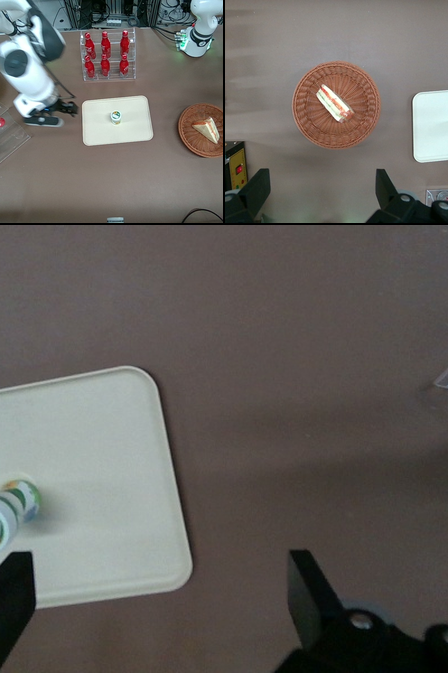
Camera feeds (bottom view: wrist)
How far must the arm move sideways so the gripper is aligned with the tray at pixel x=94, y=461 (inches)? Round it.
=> 4 in left
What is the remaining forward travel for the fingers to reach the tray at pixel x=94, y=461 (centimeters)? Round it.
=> 34 cm
